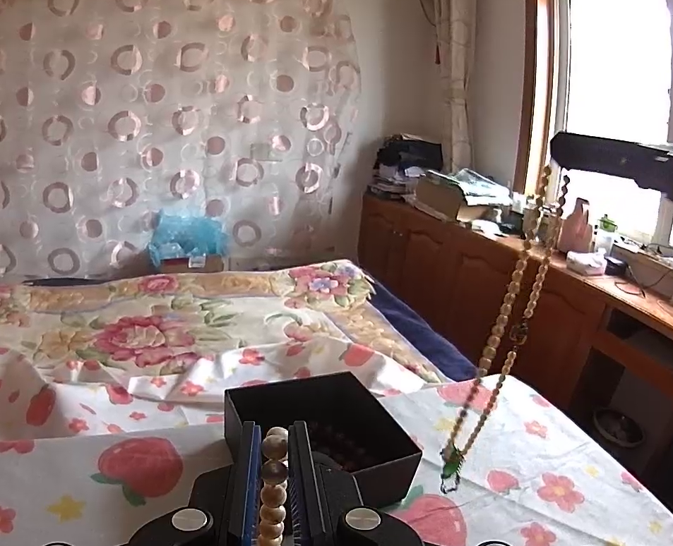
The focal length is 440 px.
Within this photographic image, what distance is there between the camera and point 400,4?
2.199 meters

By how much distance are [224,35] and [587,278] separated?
187.3cm

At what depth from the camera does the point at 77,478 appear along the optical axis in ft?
0.953

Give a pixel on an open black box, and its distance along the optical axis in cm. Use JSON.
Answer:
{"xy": [322, 412], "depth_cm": 40.6}

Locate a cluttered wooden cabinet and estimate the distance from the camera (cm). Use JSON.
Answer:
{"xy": [488, 271], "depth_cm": 169.7}

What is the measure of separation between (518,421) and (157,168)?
6.355 ft

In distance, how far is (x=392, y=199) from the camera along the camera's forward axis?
92.02 inches

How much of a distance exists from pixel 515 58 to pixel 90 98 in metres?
2.048

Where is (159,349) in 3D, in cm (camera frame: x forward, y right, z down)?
(102.9, -44.7, 19.0)

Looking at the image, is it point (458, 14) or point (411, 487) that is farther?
point (458, 14)

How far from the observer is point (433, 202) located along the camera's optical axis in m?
1.999

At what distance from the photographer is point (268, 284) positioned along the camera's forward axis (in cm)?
147.7

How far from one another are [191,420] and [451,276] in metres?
1.398

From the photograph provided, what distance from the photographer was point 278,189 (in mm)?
2212

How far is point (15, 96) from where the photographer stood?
1.462 metres

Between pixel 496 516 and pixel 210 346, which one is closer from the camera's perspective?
pixel 496 516

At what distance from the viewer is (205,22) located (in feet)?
5.849

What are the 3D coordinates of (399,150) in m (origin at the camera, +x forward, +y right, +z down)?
(2.251, 0.345, -0.655)

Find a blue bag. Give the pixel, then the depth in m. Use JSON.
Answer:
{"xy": [188, 235], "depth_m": 2.037}

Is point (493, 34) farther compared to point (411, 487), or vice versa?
point (493, 34)

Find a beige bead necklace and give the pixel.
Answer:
(513, 306)

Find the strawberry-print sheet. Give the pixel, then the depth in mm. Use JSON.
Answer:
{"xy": [558, 525], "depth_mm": 312}
